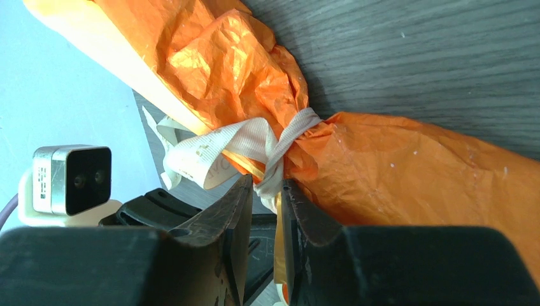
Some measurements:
the depth at the spot at (247, 43)? [inches] No need to be exact. Format: JSON Answer: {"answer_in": 6}
When you look at this photo, can you tell me which of the two, the spot at (339, 265) or the spot at (507, 16), is positioned farther away from the camera that took it? Format: JSON Answer: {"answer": "spot at (507, 16)"}
Could you work out the distance between the spot at (146, 69) and the spot at (418, 183)? [inches] No need to be exact. Format: JSON Answer: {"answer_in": 6}
Work out whether the spot at (34, 76) or the spot at (418, 183) is the more distant one. Format: JSON Answer: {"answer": "spot at (34, 76)"}
If you measured from the camera, would the spot at (264, 222) or the spot at (146, 69) be closer? Format: JSON Answer: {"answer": "spot at (146, 69)"}
